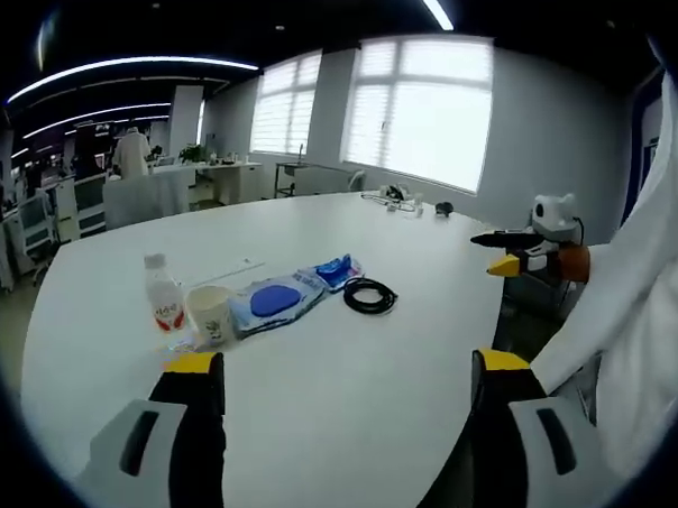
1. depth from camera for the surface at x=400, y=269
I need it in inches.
27.1 inches from the camera.
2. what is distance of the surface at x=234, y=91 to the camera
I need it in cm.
Looks like 428.7 centimetres.
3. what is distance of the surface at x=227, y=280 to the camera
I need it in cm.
Somewhere near 51.3 centimetres.
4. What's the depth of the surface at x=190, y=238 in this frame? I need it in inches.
The depth is 26.9 inches.
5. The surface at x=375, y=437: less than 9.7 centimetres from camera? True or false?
False.
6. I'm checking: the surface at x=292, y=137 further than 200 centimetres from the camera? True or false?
True.
